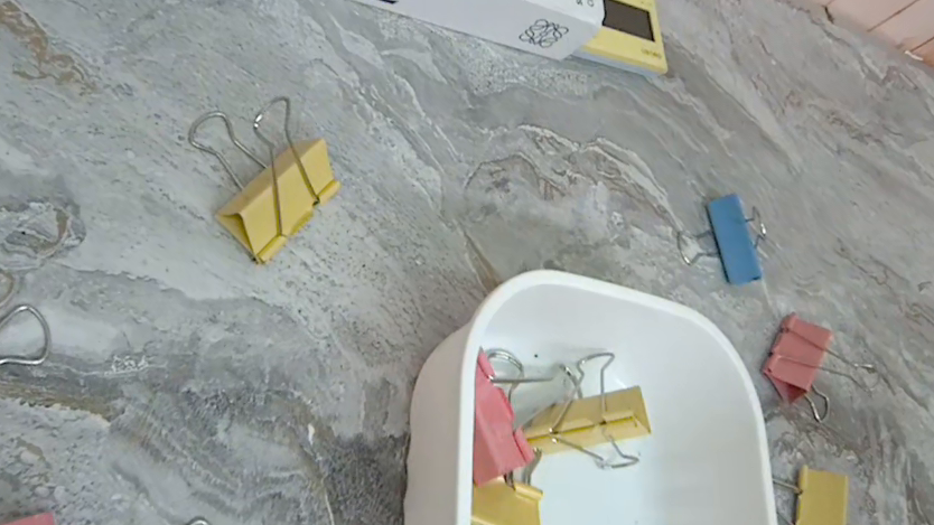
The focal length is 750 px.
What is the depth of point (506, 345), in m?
0.35
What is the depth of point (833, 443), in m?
0.46
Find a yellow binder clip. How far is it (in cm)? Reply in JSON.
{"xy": [278, 199], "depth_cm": 30.0}
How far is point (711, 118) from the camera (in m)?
0.50
